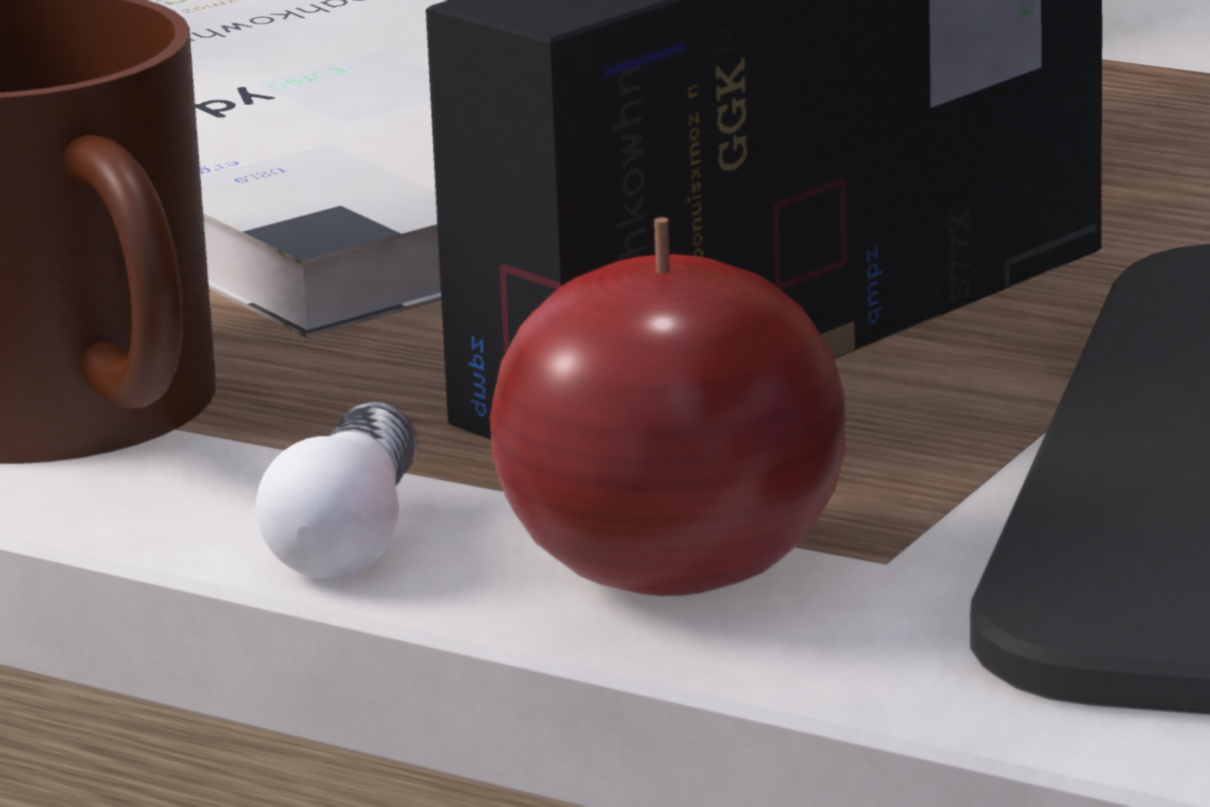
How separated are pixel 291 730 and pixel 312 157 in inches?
8.45

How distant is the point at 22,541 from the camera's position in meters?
0.909

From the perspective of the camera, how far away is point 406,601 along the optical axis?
0.875 m

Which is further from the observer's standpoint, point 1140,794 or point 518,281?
point 518,281

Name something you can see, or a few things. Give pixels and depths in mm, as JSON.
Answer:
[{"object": "mug", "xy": [99, 230], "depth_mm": 932}]

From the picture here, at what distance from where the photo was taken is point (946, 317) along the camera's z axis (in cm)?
100.3

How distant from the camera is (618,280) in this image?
2.810 feet

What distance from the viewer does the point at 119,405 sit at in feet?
3.050

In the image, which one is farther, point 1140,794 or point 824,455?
point 824,455

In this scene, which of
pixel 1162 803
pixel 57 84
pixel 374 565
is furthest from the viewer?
pixel 57 84

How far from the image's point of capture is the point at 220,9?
1175 millimetres

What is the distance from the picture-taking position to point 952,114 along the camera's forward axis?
3.244 ft

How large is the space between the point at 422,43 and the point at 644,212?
8.90 inches

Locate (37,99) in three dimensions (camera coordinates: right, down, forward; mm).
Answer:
(-113, -61, 917)

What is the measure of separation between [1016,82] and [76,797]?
5.411ft

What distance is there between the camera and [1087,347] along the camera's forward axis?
3.144 ft

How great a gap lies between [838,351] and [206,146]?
0.177 meters

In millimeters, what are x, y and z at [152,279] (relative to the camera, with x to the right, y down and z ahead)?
(-89, -24, 900)
